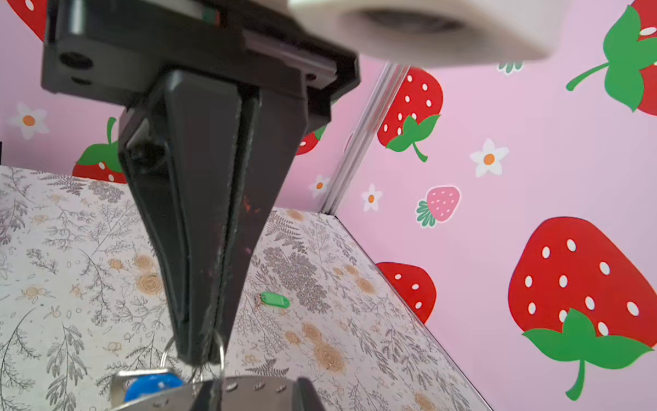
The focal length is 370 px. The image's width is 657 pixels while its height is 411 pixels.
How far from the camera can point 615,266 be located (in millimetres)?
562

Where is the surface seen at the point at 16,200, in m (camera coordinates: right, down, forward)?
(-0.456, -0.006, 0.463)

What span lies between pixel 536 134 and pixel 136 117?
66.6 cm

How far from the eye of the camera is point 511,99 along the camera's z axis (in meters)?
0.684

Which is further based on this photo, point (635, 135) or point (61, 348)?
point (635, 135)

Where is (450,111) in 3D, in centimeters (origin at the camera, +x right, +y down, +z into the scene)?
(22.5, -17.2, 76.9)

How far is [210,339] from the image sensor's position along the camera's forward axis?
107 millimetres

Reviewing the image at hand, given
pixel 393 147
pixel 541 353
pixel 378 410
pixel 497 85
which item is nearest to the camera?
pixel 378 410

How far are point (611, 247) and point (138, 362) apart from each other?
1.996ft

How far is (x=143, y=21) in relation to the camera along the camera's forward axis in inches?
3.23

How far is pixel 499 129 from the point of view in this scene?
69.6cm

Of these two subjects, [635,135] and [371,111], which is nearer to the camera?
[635,135]

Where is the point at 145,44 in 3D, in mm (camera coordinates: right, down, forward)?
(-45, -37, 82)

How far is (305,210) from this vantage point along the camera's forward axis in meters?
0.961

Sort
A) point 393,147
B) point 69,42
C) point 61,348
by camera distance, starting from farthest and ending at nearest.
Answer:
point 393,147 → point 61,348 → point 69,42

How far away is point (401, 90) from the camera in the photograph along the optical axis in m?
0.864

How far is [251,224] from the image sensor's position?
0.109 metres

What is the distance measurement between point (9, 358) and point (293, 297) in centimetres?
38.3

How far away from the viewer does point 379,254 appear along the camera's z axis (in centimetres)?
85.5

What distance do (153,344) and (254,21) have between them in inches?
15.79

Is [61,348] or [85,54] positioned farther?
[61,348]

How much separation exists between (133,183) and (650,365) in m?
0.625

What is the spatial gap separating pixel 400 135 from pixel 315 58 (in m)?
0.748
